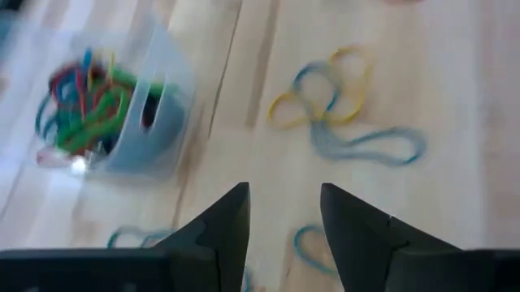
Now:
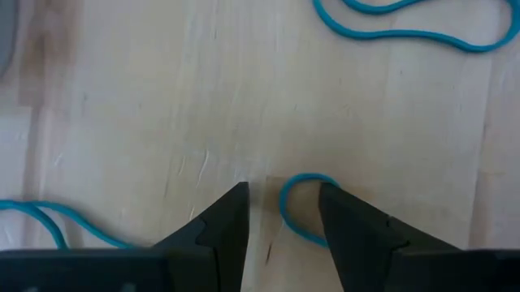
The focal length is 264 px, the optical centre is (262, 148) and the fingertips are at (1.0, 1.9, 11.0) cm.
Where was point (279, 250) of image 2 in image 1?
[294, 271]
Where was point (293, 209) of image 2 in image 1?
[302, 247]
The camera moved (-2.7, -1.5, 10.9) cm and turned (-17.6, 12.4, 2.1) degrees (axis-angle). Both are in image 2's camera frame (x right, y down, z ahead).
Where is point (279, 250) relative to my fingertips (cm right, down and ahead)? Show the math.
In image 1: (294, 271)
Lens distortion: small
Corrected for the turn = (294, 271) rotated by (17.6, -12.4, -2.1) degrees = (239, 182)
Shift in y = 182 - 250 = -68 px
Pixels from centre = 182 - 148 = 34 px
Depth = (focal length · move down - pixels from centre · move ahead) / shift = (264 · (-1.5) - 34 · 10.9) / (-68) = (-396 - 370.6) / (-68) = -766.6 / (-68) = 11.3 cm
Right of the camera = (x - centre x) · depth / focal length = (279 - 262) · 11.3 / 264 = 0.7 cm
Down from the camera = (y - centre y) · depth / focal length = (250 - 148) · 11.3 / 264 = 4.4 cm
From the fingertips = (right, down, depth) - fingertips = (0.7, 4.4, 11.3) - (1.0, 1.9, 11.0) = (-0.3, 2.5, 0.3) cm
Between the fingers? no
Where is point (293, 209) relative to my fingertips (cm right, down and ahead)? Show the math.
In image 1: (302, 247)
Lens distortion: small
Corrected for the turn = (302, 247) rotated by (17.6, -12.4, -2.1) degrees = (245, 160)
Shift in y = 160 - 209 = -49 px
Pixels from centre = 160 - 148 = 12 px
Depth = (focal length · move down - pixels from centre · move ahead) / shift = (264 · (-1.5) - 12 · 10.9) / (-49) = (-396 - 130.8) / (-49) = -526.8 / (-49) = 10.8 cm
Right of the camera = (x - centre x) · depth / focal length = (293 - 262) · 10.8 / 264 = 1.3 cm
Down from the camera = (y - centre y) · depth / focal length = (209 - 148) · 10.8 / 264 = 2.5 cm
From the fingertips = (right, down, depth) - fingertips = (1.3, 2.5, 10.8) - (1.0, 1.9, 11.0) = (0.3, 0.6, -0.2) cm
Between the fingers? yes
